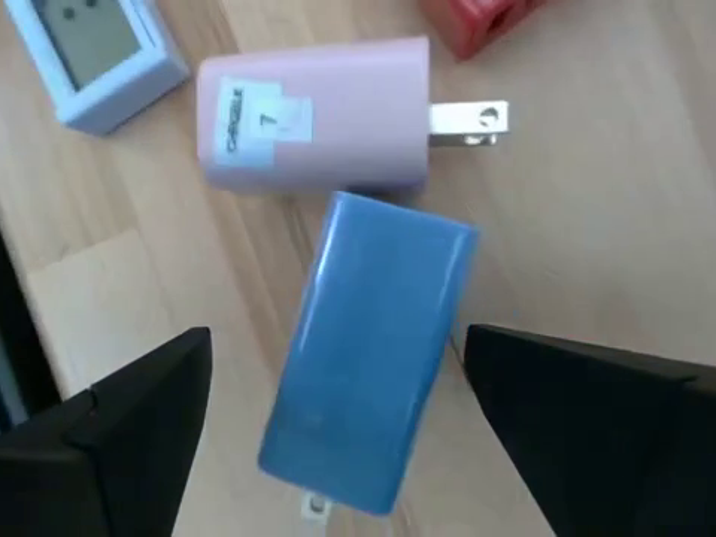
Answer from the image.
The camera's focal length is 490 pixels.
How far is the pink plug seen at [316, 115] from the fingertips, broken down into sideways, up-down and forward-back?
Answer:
To land the fingertips on the pink plug seen at [316, 115], translate the gripper 7 millimetres left, 50 millimetres up and 6 millimetres back.
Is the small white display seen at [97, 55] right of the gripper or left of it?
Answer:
The lateral correction needed for the small white display seen at [97, 55] is to the left.
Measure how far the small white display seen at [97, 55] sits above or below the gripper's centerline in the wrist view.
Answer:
The tool-frame vertical offset from the gripper line to the small white display seen at [97, 55] comes out to 63 millimetres up.
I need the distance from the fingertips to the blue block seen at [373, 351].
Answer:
Measured at the fingertips, my distance to the blue block seen at [373, 351] is 25 millimetres.
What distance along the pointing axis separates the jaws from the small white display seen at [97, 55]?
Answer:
The forward distance from the fingertips along the tool axis to the small white display seen at [97, 55] is 42 millimetres.
